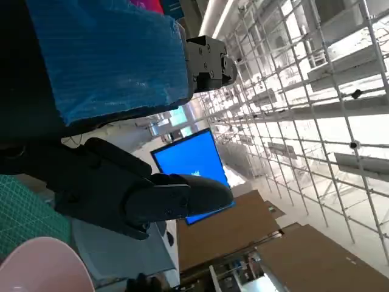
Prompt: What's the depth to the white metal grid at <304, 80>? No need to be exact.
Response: approx. 3.5 m

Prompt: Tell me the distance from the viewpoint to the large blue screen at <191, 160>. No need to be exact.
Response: approx. 1.4 m

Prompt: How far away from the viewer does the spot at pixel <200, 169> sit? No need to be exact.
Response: approx. 1.4 m

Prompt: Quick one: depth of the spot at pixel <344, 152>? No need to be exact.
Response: approx. 3.4 m

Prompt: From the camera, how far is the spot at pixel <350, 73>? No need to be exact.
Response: approx. 2.8 m

